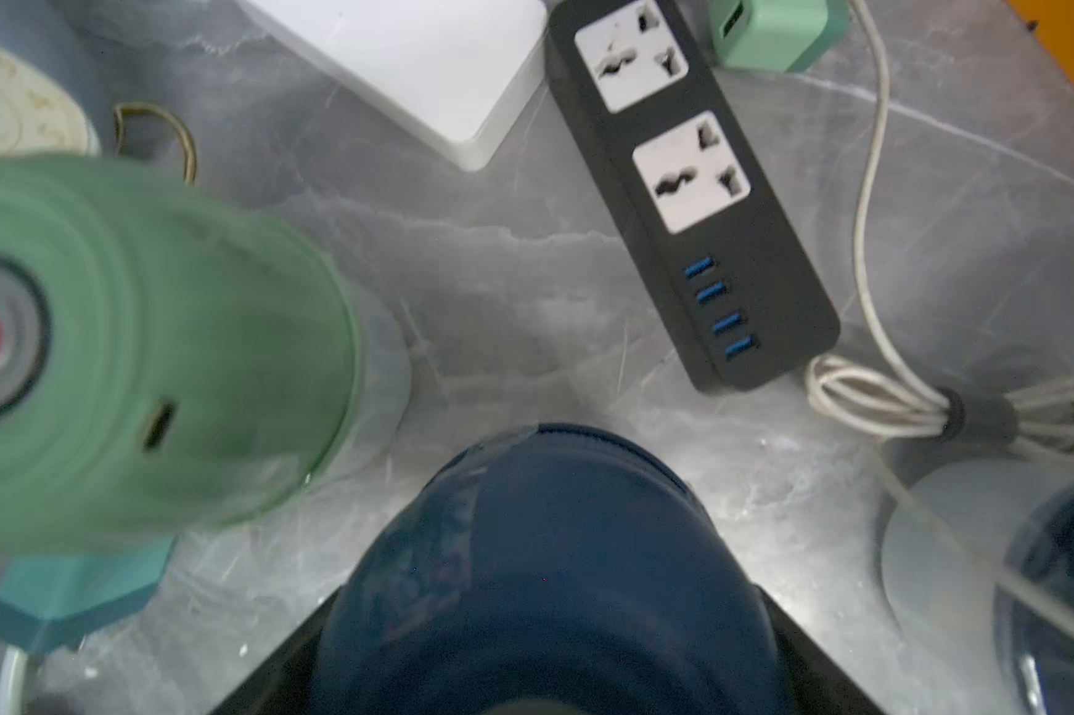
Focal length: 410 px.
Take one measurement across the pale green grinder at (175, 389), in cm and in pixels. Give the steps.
Actual size ≈ 7.6 cm
Opposite edges: (175, 180), (175, 533)
Apparent size = 533 - 180 = 353 px
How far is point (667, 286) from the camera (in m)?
0.159
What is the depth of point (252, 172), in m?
0.194
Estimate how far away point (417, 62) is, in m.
0.171
